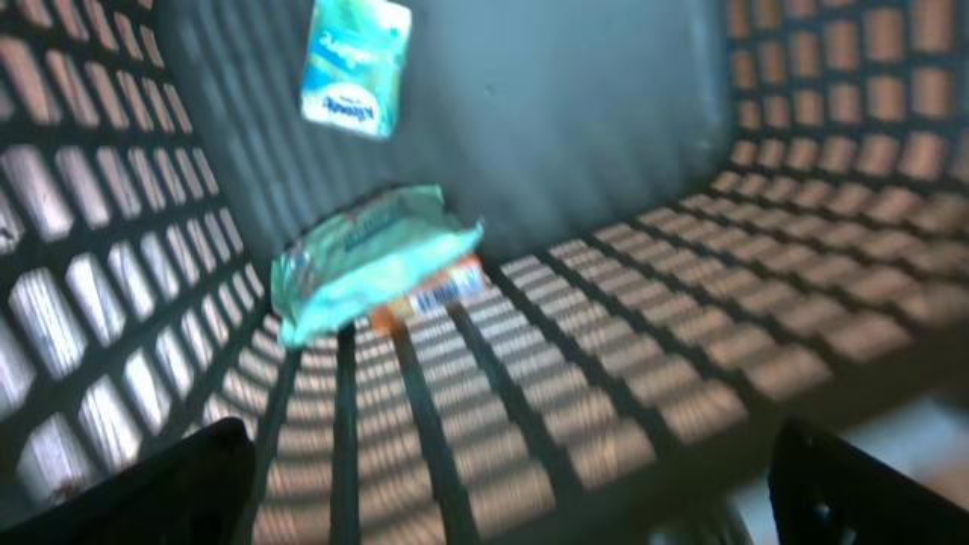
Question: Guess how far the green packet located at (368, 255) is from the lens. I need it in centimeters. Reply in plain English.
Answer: The camera is separated from the green packet located at (368, 255) by 28.0 centimeters.

